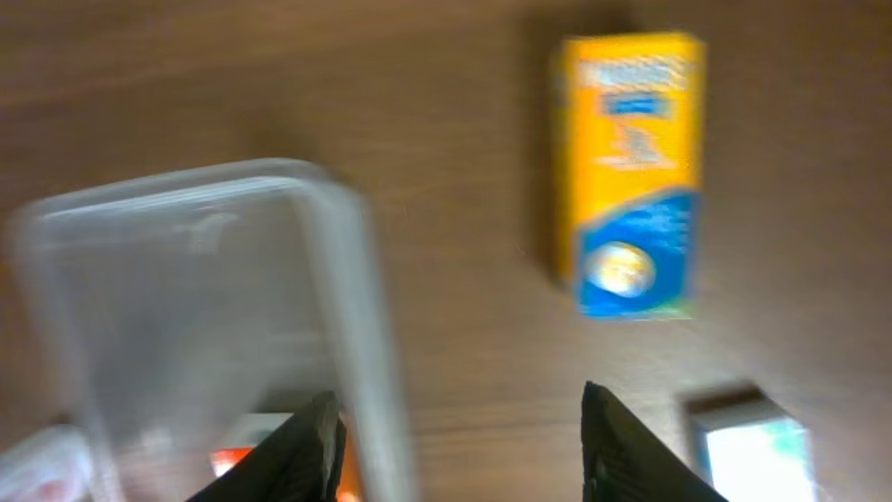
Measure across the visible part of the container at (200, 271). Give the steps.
Physical size ≈ 22.9 cm
Edge pixels: (65, 377), (387, 320)
Size in pixels = √((387 - 65)² + (377 - 320)²) = 327 px
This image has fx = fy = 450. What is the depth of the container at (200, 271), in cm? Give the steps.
Depth = focal length · physical size / size in pixels = 450 · 22.9 / 327 = 31.5 cm
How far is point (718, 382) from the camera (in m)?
0.29
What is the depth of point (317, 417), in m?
0.08
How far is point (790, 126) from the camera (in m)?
0.26
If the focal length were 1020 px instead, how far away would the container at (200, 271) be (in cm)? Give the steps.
Depth = focal length · physical size / size in pixels = 1020 · 22.9 / 327 = 71.4 cm
